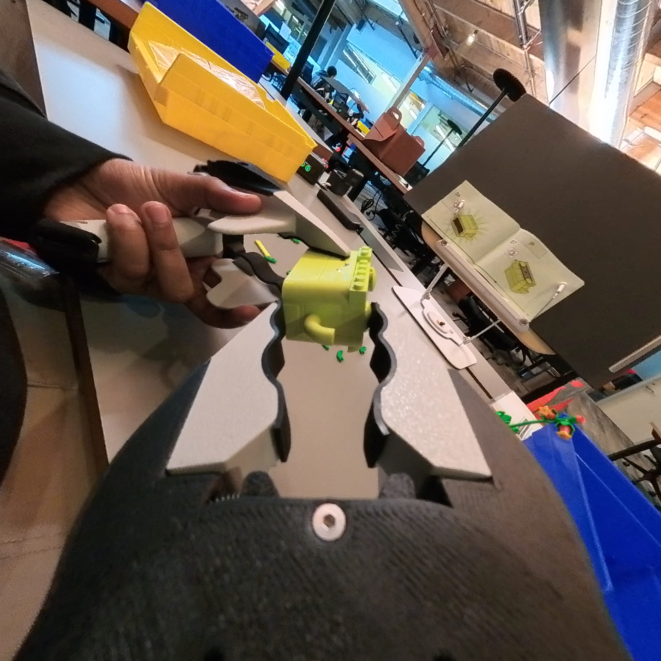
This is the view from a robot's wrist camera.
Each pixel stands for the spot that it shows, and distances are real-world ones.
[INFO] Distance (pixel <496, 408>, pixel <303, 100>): 129.8 inches
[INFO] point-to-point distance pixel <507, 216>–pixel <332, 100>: 122.2 inches
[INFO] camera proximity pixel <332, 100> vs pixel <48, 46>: pixel <48, 46>
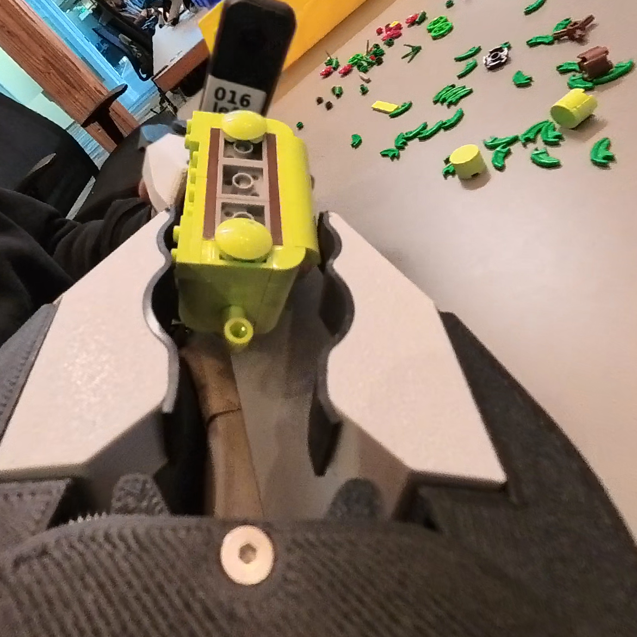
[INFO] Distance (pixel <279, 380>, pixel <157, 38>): 65.9 inches
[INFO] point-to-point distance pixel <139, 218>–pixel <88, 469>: 12.0 inches
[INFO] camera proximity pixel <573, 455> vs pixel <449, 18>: pixel <573, 455>
